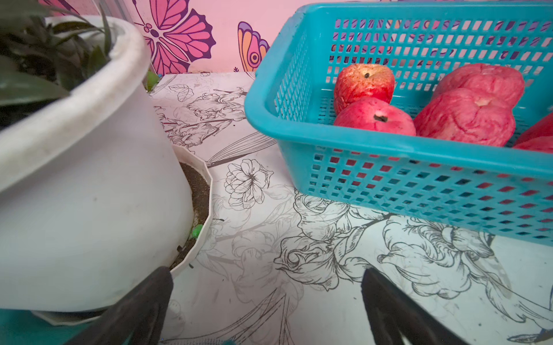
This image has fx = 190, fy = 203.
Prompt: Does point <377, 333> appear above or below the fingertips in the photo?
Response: Below.

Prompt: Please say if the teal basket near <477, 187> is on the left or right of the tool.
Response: Right.

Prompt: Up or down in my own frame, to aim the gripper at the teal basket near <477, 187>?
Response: Up.

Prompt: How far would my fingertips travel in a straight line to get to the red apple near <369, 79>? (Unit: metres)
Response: ~0.217m.

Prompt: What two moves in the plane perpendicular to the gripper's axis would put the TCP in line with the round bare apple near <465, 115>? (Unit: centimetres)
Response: Right by 16.6cm / up by 5.3cm.

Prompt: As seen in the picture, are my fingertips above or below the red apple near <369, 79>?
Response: Below.

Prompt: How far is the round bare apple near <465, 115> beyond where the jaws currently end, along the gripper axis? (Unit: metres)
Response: ~0.101m.

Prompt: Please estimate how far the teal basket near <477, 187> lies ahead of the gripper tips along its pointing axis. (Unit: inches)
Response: ~1.7in.

